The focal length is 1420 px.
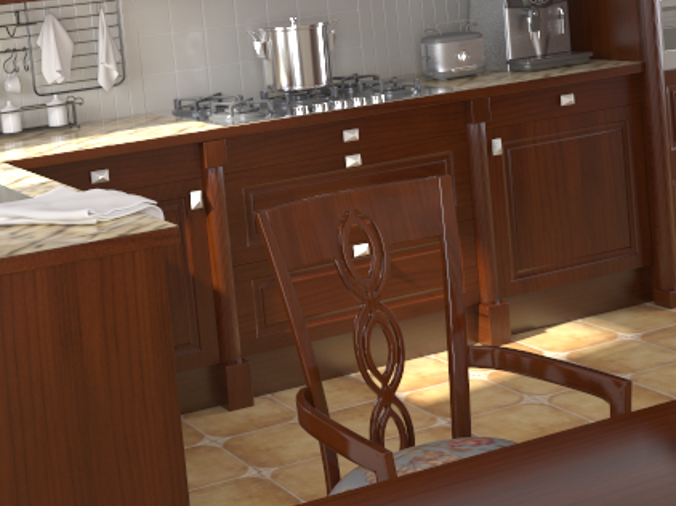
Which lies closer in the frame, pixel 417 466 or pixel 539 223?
pixel 417 466

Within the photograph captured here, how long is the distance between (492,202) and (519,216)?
12 cm

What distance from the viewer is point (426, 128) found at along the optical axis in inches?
171

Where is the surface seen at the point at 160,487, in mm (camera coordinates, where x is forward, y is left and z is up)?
(2705, 333, -436)

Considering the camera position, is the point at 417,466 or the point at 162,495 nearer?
the point at 417,466

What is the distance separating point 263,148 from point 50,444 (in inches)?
65.9

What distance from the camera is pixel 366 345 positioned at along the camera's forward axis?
6.96ft

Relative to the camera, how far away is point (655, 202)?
15.6ft

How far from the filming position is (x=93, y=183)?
3846 mm

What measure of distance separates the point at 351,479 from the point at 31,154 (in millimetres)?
2023

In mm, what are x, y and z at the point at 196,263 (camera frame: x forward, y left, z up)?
(4050, 404, -30)

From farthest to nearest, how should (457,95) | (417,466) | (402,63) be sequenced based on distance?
(402,63)
(457,95)
(417,466)

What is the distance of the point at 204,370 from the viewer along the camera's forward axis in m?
4.14

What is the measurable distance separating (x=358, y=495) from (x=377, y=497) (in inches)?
0.8

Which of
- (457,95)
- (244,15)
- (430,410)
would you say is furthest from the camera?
(244,15)

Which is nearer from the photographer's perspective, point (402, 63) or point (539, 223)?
point (539, 223)

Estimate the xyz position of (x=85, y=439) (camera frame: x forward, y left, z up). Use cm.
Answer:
(262, 46, -34)

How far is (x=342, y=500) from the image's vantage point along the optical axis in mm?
1472

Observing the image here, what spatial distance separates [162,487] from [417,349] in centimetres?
187

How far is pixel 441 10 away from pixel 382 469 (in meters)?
3.40

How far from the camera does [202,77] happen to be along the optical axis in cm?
459

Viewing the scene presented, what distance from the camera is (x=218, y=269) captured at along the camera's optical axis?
4.06 meters

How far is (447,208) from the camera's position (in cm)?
218
